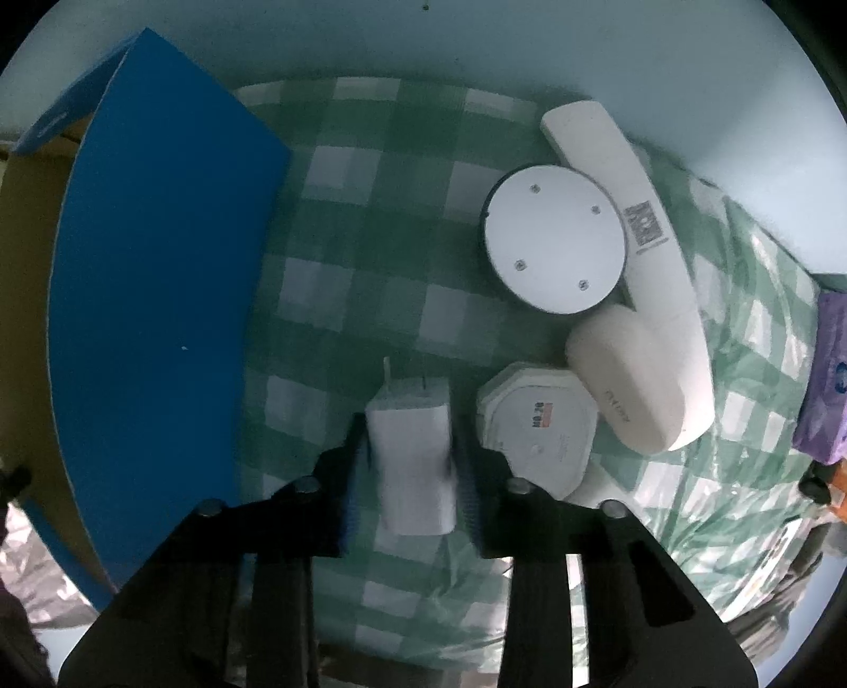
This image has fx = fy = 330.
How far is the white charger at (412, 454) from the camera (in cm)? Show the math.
Physical size ≈ 2.6 cm
Edges: (373, 458), (451, 452)
Size in pixels = √((451 - 373)² + (458 - 452)²) = 78 px
Distance = focal length × physical size / size in pixels = 330 × 2.6 / 78 = 11.0 cm
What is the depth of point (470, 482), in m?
0.084
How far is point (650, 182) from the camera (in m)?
0.112
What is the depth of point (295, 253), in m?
0.147
